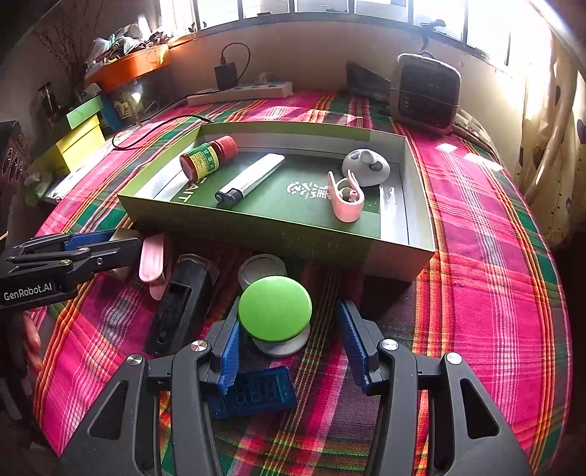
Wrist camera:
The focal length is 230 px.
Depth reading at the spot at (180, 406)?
Around 4.6 cm.
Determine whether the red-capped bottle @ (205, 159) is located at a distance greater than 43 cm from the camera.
no
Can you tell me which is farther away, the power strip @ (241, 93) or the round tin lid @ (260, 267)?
The power strip is the farther one.
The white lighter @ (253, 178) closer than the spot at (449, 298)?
no
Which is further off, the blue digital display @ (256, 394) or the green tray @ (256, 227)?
The green tray, by depth.
